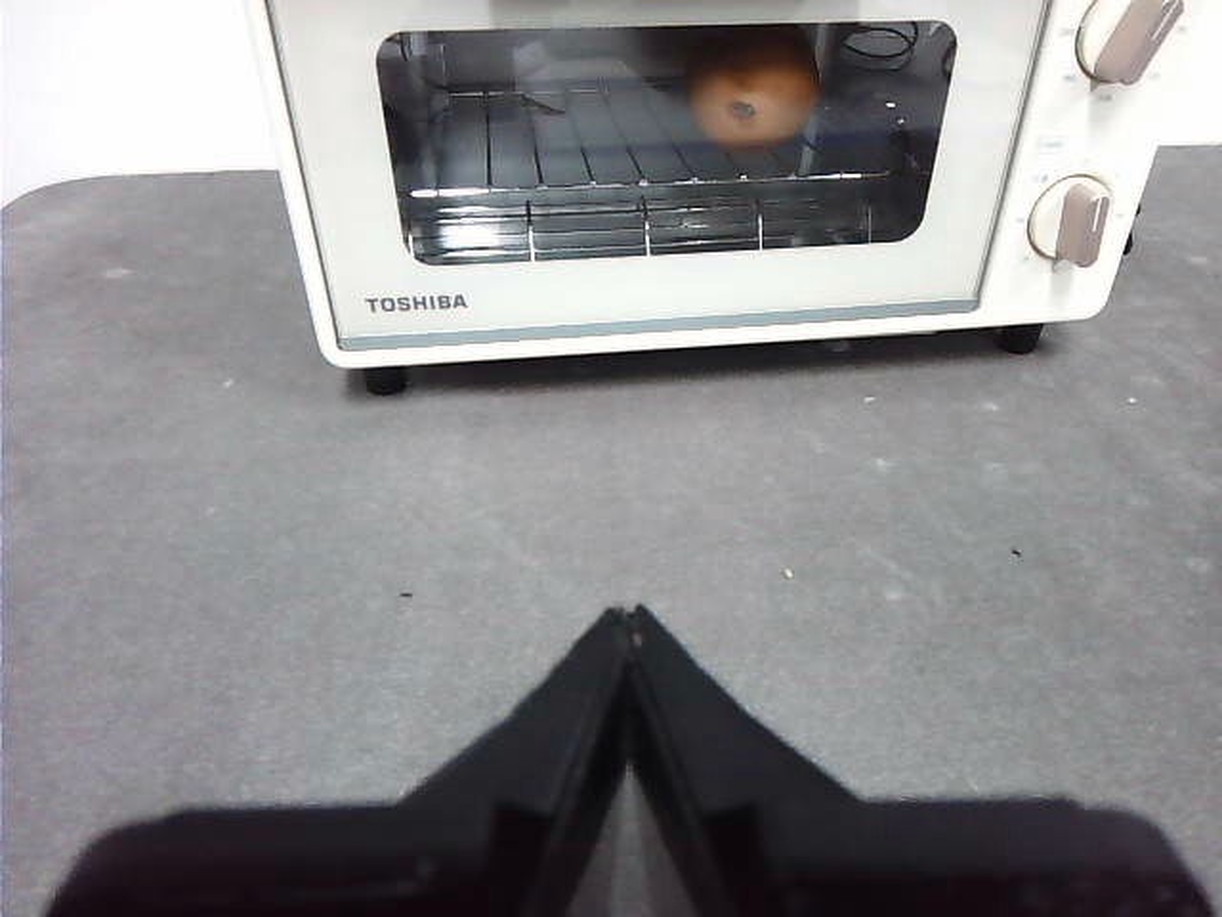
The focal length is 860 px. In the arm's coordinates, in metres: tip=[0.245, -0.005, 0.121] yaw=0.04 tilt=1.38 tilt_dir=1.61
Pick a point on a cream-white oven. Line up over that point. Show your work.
Cream-white oven: pixel (927, 201)
Spot straight below the gripper: below the image
Offset right in the image ~ 0.130 m
Offset up in the image ~ 0.287 m
Image right, in the arm's axes = (cos(yaw), sin(yaw)) = (cos(0.04), sin(0.04)) = (0.999, 0.040)
Image up, in the arm's axes = (-sin(yaw), cos(yaw)) = (-0.040, 0.999)
Move = offset right * image right + offset up * image up = 0.130 * (0.999, 0.040) + 0.287 * (-0.040, 0.999) = (0.118, 0.292) m
Goal = tip + move = (0.245, -0.005) + (0.118, 0.292) = (0.363, 0.287) m
Distance to move = sqrt(0.118**2 + 0.292**2) = 0.315 m
Lined up before moving (within 0.02 m)? 0.315 >= 0.02, so no
